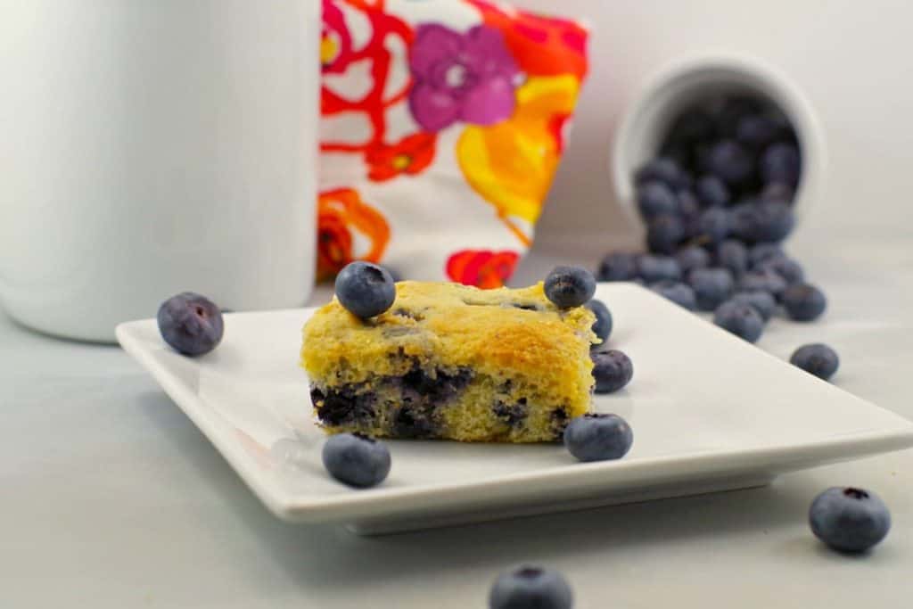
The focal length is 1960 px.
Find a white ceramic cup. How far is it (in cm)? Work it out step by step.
Pixel: (696, 88)
Opposite edges: (621, 119), (815, 116)
Span in pixels = √((815 − 621)² + (119 − 116)²) = 194 px
Actual span ≈ 6.3 cm
Depth = focal length × actual span / span in pixels = 1960 × 6.3 / 194 = 63.6 cm
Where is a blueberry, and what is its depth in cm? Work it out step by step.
Pixel: (849, 519)
Opposite edges: (808, 513), (890, 524)
Span in pixels = √((890 − 808)² + (524 − 513)²) = 83 px
Actual span ≈ 1.7 cm
Depth = focal length × actual span / span in pixels = 1960 × 1.7 / 83 = 40.1 cm
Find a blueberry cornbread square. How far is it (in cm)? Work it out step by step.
Pixel: (452, 366)
Opposite edges: (304, 366), (592, 364)
Span in pixels = √((592 − 304)² + (366 − 364)²) = 288 px
Actual span ≈ 6.4 cm
Depth = focal length × actual span / span in pixels = 1960 × 6.4 / 288 = 43.6 cm
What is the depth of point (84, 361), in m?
0.512
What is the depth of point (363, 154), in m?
0.600
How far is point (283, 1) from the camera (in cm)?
51.6
